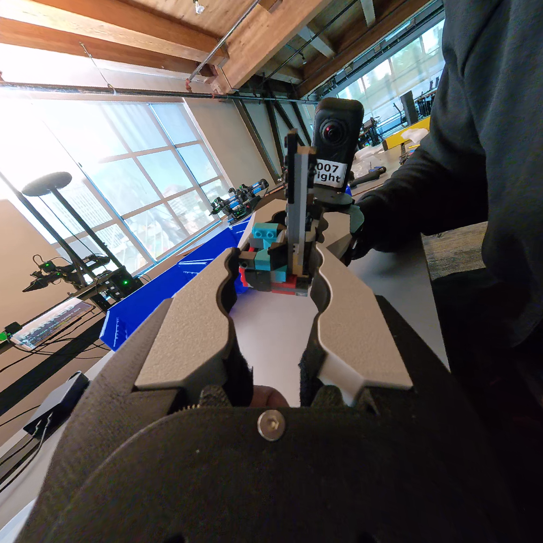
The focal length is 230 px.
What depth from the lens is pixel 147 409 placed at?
5.7cm

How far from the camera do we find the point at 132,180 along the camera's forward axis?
3.034 m

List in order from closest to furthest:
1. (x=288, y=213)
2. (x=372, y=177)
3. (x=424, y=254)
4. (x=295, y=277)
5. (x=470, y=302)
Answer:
1. (x=288, y=213)
2. (x=295, y=277)
3. (x=470, y=302)
4. (x=424, y=254)
5. (x=372, y=177)

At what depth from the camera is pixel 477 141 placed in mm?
254

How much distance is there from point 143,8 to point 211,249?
4.096m

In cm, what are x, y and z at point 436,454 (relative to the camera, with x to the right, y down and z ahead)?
(3.5, 3.9, 4.9)

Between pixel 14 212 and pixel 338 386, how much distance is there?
3016mm

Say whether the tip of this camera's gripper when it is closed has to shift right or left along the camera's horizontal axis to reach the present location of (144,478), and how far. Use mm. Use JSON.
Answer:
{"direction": "left", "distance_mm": 24}

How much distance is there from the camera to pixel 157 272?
2880 mm

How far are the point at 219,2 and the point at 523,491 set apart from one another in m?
5.274

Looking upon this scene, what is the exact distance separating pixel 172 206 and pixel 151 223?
18.59 inches

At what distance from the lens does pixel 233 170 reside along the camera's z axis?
4.639m

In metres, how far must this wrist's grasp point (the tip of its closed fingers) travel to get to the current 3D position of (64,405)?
0.542

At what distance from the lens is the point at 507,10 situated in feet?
0.510

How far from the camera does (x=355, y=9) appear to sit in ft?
15.349

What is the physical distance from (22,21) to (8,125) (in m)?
1.044

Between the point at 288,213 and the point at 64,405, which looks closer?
the point at 288,213

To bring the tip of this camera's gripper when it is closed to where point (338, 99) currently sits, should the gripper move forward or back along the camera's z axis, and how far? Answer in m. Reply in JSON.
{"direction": "forward", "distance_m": 0.059}

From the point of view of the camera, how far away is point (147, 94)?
10.180 feet

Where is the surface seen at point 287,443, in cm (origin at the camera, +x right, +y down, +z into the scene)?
(0.3, 3.6, 4.8)

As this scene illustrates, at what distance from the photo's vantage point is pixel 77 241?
2.365 metres

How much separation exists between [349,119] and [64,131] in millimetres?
3577

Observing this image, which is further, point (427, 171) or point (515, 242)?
point (427, 171)

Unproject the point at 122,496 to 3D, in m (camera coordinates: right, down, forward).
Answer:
(-0.027, 0.040, 0.041)

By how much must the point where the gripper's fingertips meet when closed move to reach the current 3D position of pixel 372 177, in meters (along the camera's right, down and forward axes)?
(0.422, -0.376, 0.795)

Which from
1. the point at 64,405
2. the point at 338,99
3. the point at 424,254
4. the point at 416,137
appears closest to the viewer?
the point at 338,99

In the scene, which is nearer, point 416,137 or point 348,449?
point 348,449
